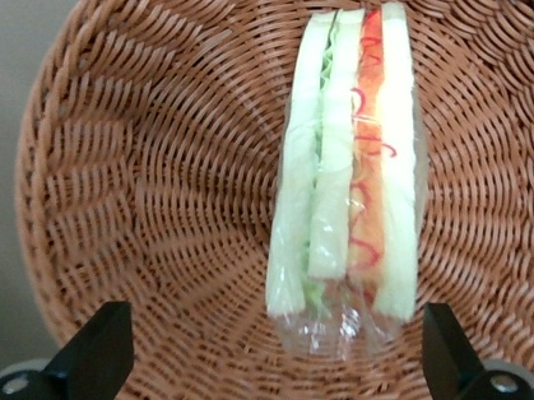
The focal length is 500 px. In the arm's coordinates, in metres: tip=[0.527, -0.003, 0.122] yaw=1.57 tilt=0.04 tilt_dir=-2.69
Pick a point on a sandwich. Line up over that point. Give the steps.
Sandwich: pixel (348, 173)
Where the gripper would land: (281, 309)
Gap right in the image ≈ 0.023 m
Gap up in the image ≈ 0.042 m
Image right, in the arm's axes = (cos(yaw), sin(yaw)) = (cos(1.57), sin(1.57)) = (0.001, 1.000)
Image up, in the arm's axes = (-sin(yaw), cos(yaw)) = (-1.000, 0.001)
Move = gap right × image right + gap up × image up = 0.023 × (0.001, 1.000) + 0.042 × (-1.000, 0.001) = (-0.042, 0.023) m
Goal = tip + move = (0.527, -0.003) + (-0.042, 0.023) = (0.485, 0.020) m
Distance to move = √((-0.042)² + 0.023²) = 0.048 m
Lined up before the move (within 0.02 m)? 0.048 ≥ 0.02, so no
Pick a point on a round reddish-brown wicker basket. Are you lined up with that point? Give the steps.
Round reddish-brown wicker basket: pixel (135, 158)
Where the gripper would land: (281, 309)
Gap right in the image ≈ -0.089 m
Gap up in the image ≈ 0.035 m
Image right, in the arm's axes = (cos(yaw), sin(yaw)) = (cos(1.57), sin(1.57)) = (0.001, 1.000)
Image up, in the arm's axes = (-sin(yaw), cos(yaw)) = (-1.000, 0.001)
Move = gap right × image right + gap up × image up = -0.089 × (0.001, 1.000) + 0.035 × (-1.000, 0.001) = (-0.035, -0.089) m
Goal = tip + move = (0.527, -0.003) + (-0.035, -0.089) = (0.492, -0.092) m
Distance to move = √((-0.035)² + (-0.089)²) = 0.096 m
Lined up (within 0.02 m)? 0.096 ≥ 0.02, so no
